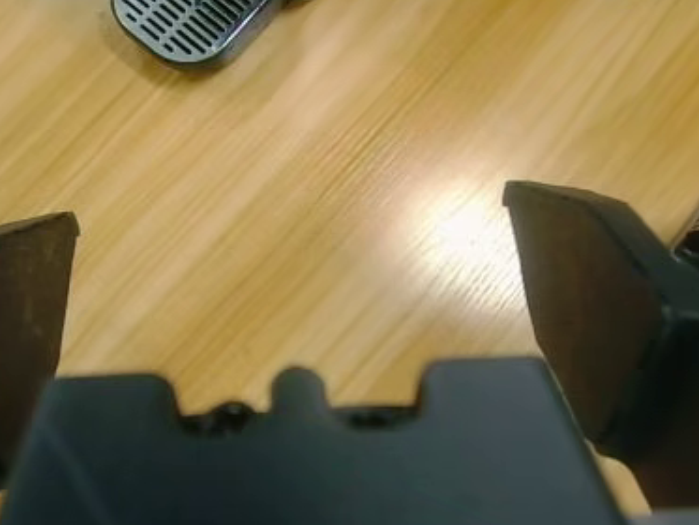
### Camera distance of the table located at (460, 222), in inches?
Roughly 13.9 in from the viewpoint.

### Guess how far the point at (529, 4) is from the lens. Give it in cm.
38.1 cm from the camera.

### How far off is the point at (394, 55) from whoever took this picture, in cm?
It's roughly 36.7 cm from the lens.

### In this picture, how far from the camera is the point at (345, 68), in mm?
I'd estimate 362 mm.

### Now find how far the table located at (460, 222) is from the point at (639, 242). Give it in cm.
The distance is about 26.6 cm.

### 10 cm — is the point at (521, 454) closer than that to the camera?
yep

